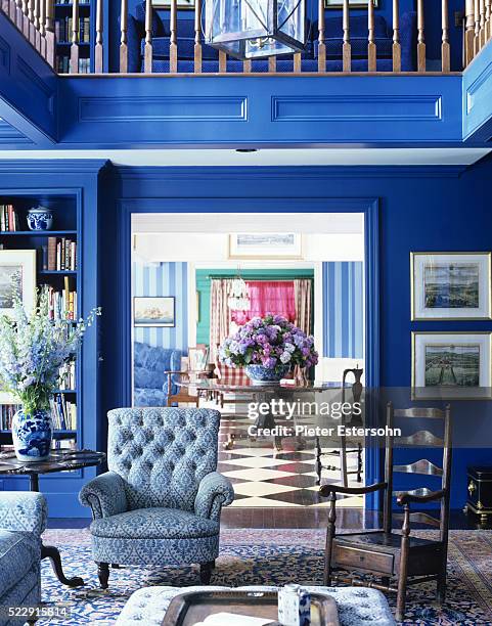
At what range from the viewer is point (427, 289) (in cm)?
726

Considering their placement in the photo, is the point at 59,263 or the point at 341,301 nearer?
the point at 59,263

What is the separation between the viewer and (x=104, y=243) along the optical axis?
735 centimetres

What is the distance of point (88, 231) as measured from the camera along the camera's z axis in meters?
7.04

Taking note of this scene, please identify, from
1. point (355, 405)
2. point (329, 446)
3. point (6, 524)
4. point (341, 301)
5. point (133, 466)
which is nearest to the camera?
point (6, 524)

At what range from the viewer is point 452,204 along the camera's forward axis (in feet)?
23.8

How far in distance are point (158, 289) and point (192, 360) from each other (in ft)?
4.93

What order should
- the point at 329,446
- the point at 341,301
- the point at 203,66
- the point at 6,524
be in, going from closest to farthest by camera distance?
the point at 6,524 → the point at 203,66 → the point at 329,446 → the point at 341,301

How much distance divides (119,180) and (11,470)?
327 centimetres

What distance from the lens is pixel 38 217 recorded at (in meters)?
7.16

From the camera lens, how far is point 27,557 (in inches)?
158

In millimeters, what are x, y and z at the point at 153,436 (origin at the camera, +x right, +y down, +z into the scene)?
(-560, 750, 5414)

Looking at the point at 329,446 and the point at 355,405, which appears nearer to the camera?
the point at 355,405

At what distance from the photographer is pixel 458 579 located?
5.13 meters

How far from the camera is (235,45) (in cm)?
352

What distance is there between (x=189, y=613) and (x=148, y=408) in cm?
253

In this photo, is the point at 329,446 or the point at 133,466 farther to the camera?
the point at 329,446

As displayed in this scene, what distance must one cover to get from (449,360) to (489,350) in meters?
0.33

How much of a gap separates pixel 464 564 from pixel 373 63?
10.8ft

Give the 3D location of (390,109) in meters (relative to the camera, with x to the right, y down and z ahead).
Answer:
(0.98, -1.38, 6.04)

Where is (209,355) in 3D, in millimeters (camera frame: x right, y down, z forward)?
(-708, 816, 17094)

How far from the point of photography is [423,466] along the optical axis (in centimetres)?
493

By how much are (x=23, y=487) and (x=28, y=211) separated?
2.23m
